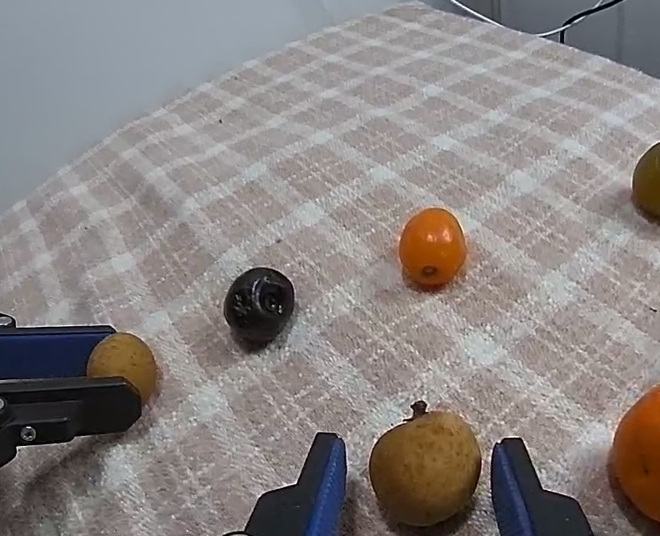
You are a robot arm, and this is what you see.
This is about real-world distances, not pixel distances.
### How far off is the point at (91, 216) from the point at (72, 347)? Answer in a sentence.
It comes to 11.6 centimeters.

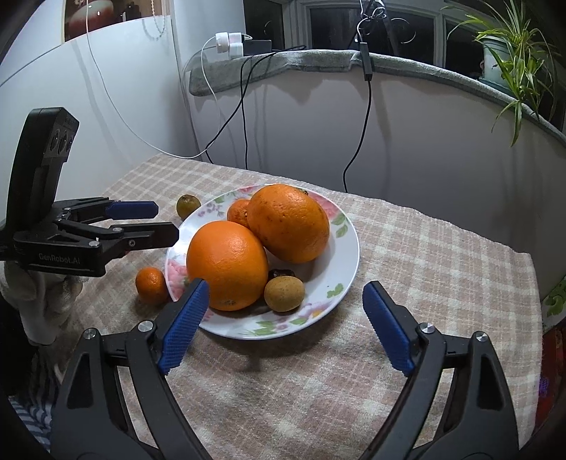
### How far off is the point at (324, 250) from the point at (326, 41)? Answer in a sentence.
It comes to 119.0 centimeters.

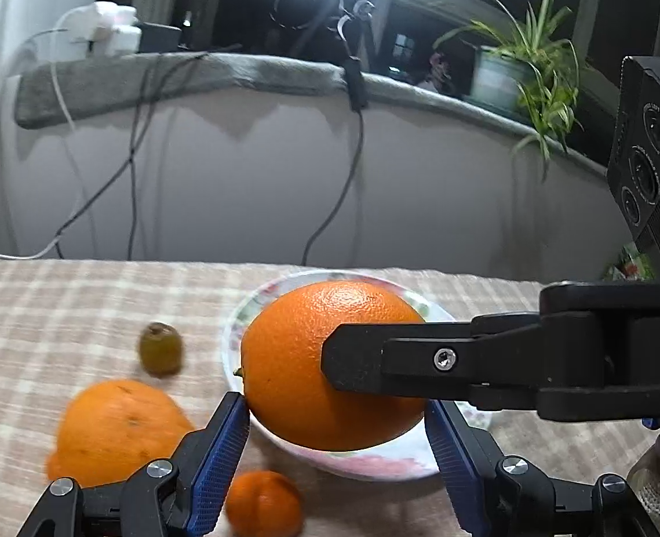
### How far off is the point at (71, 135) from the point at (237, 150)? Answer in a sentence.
It comes to 22.9 centimeters.

